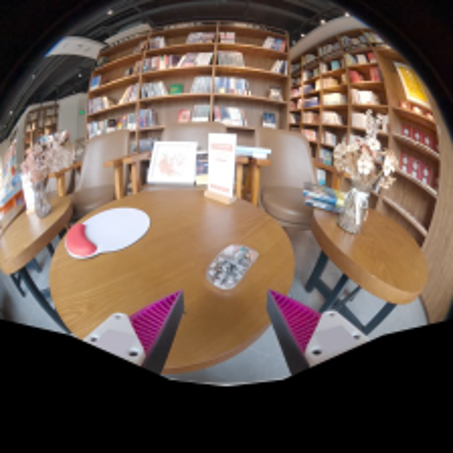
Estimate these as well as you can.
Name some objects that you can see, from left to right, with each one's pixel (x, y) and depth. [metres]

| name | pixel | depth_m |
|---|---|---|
| brown leather chair | [96, 187] | 1.027 |
| white mouse pad | [114, 229] | 0.393 |
| white framed picture | [172, 162] | 1.044 |
| book | [176, 87] | 1.616 |
| book | [185, 114] | 1.874 |
| book | [199, 112] | 1.678 |
| white sign stand | [221, 146] | 0.511 |
| book | [241, 150] | 0.820 |
| book | [269, 120] | 1.838 |
| brown leather chair | [292, 164] | 1.137 |
| book | [318, 193] | 0.613 |
| glass vase | [354, 213] | 0.426 |

